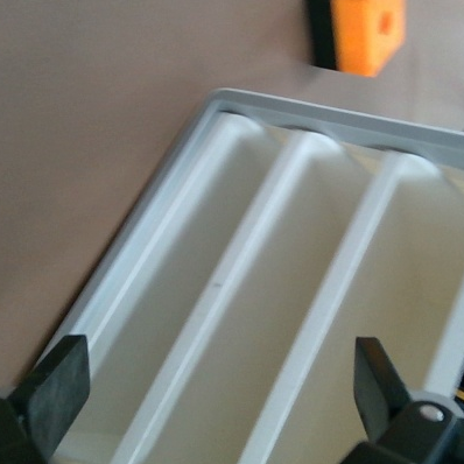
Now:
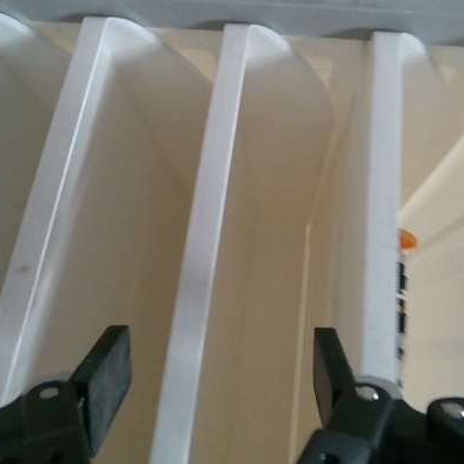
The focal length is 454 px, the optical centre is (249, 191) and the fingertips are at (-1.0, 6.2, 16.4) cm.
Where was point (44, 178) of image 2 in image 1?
[243, 231]
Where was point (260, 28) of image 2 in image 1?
[415, 157]
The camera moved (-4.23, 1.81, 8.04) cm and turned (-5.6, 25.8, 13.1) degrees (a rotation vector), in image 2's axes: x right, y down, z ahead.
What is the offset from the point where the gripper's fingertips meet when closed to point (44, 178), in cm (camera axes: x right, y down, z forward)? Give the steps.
In image 1: (243, 231)
Lens distortion: small
Without the rotation = (243, 231) rotated by (5.6, -25.8, -13.1) degrees = (30, 214)
Disparity in y = 214 - 178 = 36 px
Pixels from centre = 214 - 191 = 23 px
Depth = (focal length * move down - pixels from centre * move ahead) / disparity = (454 * 1.81 - 23 * 8.04) / 36 = (821.74 - 184.92) / 36 = 636.82 / 36 = 17.7 cm
Right of the camera = (x - centre x) * depth / focal length = (44 - 249) * 17.7 / 454 = -8.0 cm
Down from the camera = (y - centre y) * depth / focal length = (178 - 191) * 17.7 / 454 = -0.5 cm
Offset = (right, down, depth) - fingertips = (-8.0, -0.5, 17.7) - (-1.0, 6.2, 16.4) = (-7.0, -6.7, 1.3) cm
Between the fingers? no
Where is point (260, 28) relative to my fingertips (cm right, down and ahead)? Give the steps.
In image 1: (415, 157)
Lens distortion: small
Without the rotation = (415, 157) rotated by (5.6, -25.8, -13.1) degrees = (189, 102)
Disparity in y = 102 - 28 = 74 px
Pixels from centre = 102 - 191 = -89 px
Depth = (focal length * move down - pixels from centre * move ahead) / disparity = (454 * 1.81 - (-89) * 8.04) / 74 = (821.74 - (-715.56)) / 74 = 1537.3 / 74 = 20.8 cm
Right of the camera = (x - centre x) * depth / focal length = (260 - 249) * 20.8 / 454 = 0.5 cm
Down from the camera = (y - centre y) * depth / focal length = (28 - 191) * 20.8 / 454 = -7.5 cm
Offset = (right, down, depth) - fingertips = (0.5, -7.5, 20.8) - (-1.0, 6.2, 16.4) = (1.5, -13.7, 4.4) cm
Between the fingers? no
